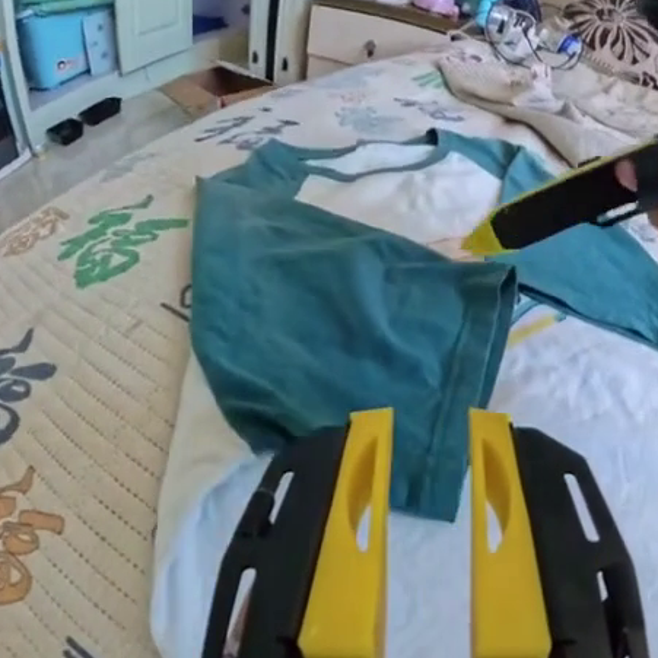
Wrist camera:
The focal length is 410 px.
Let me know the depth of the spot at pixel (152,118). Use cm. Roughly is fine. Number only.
159
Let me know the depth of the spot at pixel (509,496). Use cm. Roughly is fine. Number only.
8
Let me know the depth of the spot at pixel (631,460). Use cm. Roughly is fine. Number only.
21
